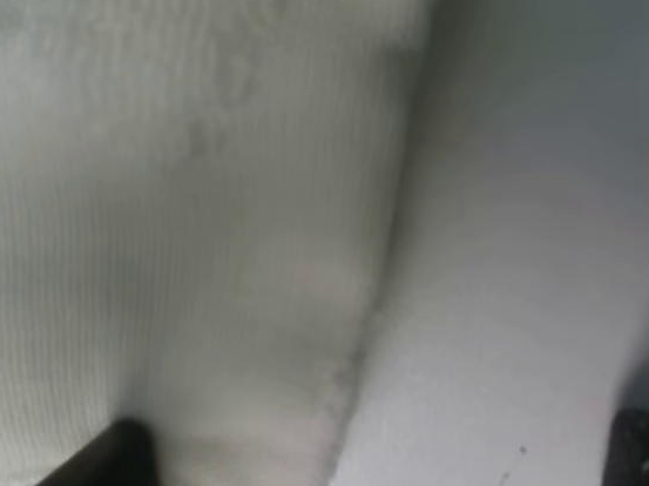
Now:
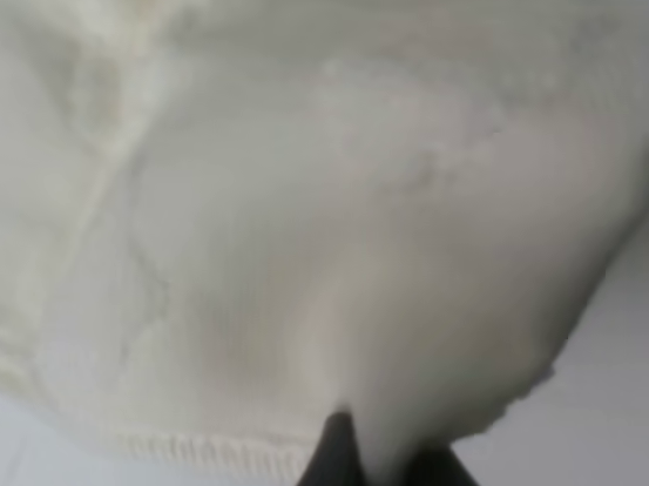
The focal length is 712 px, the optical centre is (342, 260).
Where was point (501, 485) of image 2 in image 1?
[481, 329]
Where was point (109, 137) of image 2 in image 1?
out of view
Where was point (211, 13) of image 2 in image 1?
out of view
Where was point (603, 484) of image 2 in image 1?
[631, 271]
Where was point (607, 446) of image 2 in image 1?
[616, 214]
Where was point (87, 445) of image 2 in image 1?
out of view
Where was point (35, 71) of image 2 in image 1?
out of view
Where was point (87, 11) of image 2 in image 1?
out of view
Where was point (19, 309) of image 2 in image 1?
out of view
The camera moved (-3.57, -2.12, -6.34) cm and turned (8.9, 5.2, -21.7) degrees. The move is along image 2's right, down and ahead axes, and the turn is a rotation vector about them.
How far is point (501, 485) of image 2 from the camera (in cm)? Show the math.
Same point in image 1: (481, 329)
Lens distortion: small
With the camera's turn undone = (481, 329) rotated by (-8.9, -5.2, 21.7) degrees = (363, 475)
Parallax in x = 363 - 501 = -138 px
Pixels from centre = 363 - 342 = 21 px
Depth = (focal length * move right - pixels from centre * move ahead) / parallax = (712 * (-3.57) - 21 * (-6.34)) / (-138) = (-2541.84 - (-133.14)) / (-138) = -2408.7 / (-138) = 17.5 cm
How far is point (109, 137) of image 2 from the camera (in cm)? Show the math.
Same point in image 1: out of view, so can't triangulate
Depth by eye: about 16.8 cm
